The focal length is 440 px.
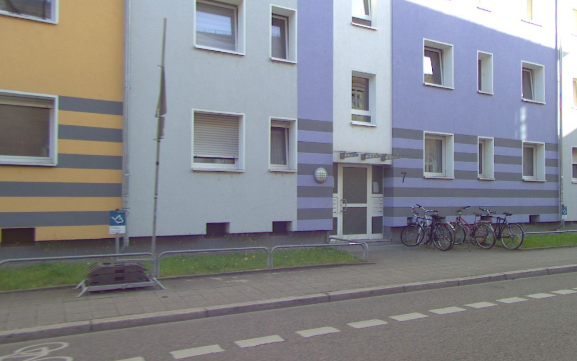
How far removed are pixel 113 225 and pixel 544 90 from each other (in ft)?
50.6

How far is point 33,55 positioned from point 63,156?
78.1 inches

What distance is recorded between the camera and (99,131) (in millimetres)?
9375

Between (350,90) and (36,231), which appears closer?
(36,231)

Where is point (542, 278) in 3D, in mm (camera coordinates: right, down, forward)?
(4675, 1739, 8019)

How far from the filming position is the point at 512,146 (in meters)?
15.3

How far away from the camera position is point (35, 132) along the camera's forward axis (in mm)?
9154

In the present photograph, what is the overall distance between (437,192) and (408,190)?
1241 mm

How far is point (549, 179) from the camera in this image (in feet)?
53.3

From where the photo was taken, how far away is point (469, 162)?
1435 centimetres

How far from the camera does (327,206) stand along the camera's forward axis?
39.0 feet

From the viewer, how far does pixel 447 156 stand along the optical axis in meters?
14.0

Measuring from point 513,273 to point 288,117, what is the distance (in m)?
6.37

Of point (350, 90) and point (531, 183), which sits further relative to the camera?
point (531, 183)

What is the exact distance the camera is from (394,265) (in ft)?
28.7

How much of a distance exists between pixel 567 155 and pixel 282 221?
12.2 m

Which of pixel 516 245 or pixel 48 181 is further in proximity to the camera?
pixel 516 245

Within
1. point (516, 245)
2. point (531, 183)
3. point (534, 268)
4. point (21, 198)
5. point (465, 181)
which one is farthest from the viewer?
point (531, 183)

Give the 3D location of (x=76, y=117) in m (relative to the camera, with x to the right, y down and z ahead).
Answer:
(-4.33, -1.24, 9.17)

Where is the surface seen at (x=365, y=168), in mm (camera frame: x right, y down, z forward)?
(2286, -343, 13074)

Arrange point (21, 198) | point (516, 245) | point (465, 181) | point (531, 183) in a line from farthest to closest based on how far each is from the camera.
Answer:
point (531, 183) → point (465, 181) → point (516, 245) → point (21, 198)

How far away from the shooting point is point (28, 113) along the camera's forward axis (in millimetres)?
9101

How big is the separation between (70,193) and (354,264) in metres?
5.91
